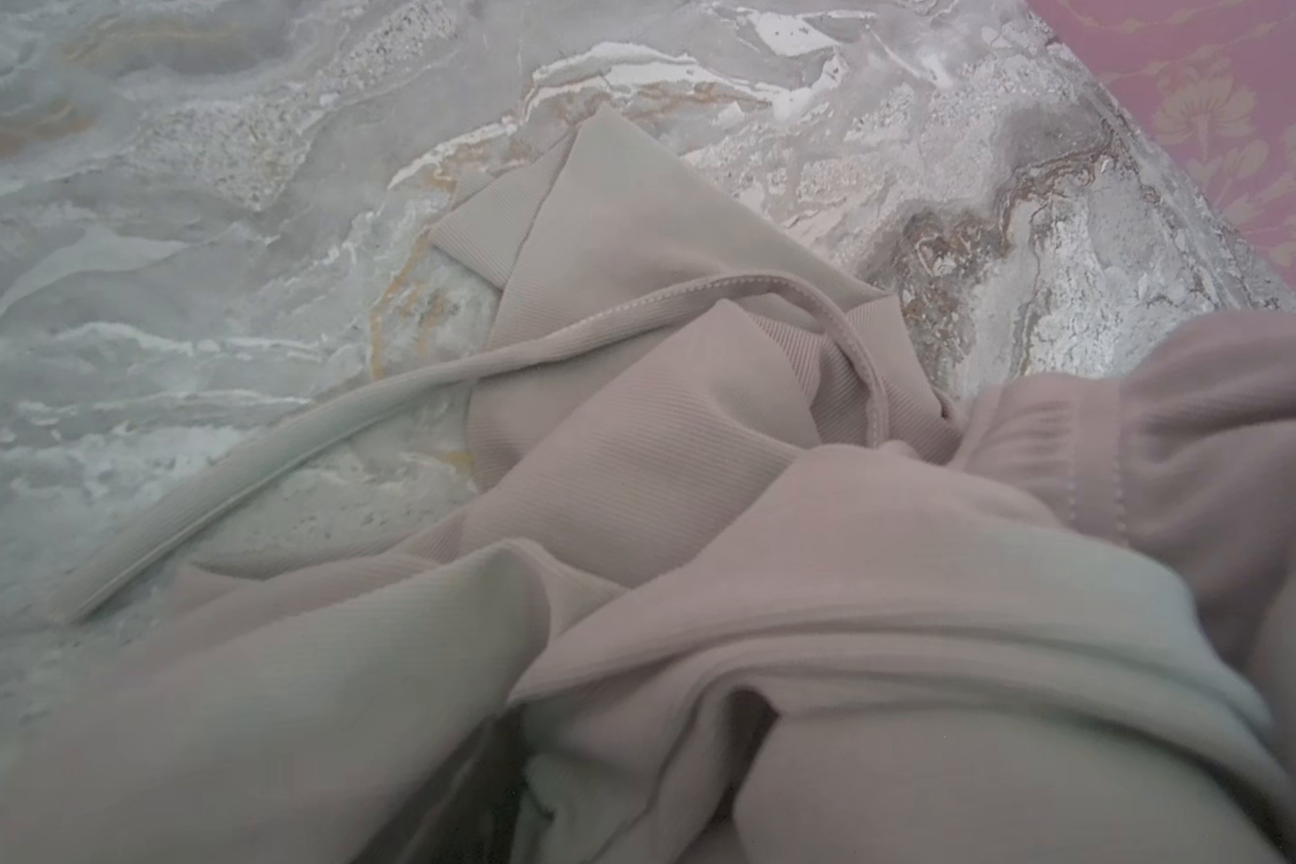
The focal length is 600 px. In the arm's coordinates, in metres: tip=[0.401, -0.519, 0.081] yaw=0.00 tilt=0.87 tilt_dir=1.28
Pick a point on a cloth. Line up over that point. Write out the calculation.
Cloth: at (1023, 769)
Spot straight below the gripper: (648, 709)
Error right in the picture ≈ 0.017 m
Error up in the picture ≈ 0.003 m
Picture right, in the arm's axes = (cos(yaw), sin(yaw)) = (cos(0.00), sin(0.00)) = (1.000, 0.000)
Picture up, in the arm's axes = (-sin(yaw), cos(yaw)) = (0.000, 1.000)
Move = error right * picture right + error up * picture up = 0.017 * (1.000, 0.000) + 0.003 * (0.000, 1.000) = (0.017, 0.003) m
Goal = tip + move = (0.401, -0.519) + (0.017, 0.003) = (0.418, -0.516) m
Distance to move = sqrt(0.017^2 + 0.003^2) = 0.017 m
Lined up to begin with (within 0.02 m)? 0.017 < 0.02, so yes
